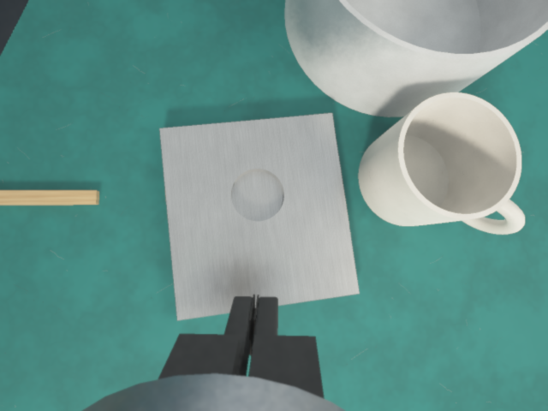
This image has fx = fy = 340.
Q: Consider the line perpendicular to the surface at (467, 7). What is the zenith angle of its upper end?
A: 0 degrees
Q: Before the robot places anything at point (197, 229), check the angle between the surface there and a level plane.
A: 0 degrees
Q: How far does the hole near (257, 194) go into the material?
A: 0.009 m
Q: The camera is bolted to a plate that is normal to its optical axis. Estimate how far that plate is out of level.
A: 9 degrees
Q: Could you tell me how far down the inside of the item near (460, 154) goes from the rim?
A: 0.069 m
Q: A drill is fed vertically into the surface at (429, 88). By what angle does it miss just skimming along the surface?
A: 1 degree
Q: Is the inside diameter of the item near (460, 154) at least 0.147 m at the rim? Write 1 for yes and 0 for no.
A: 0
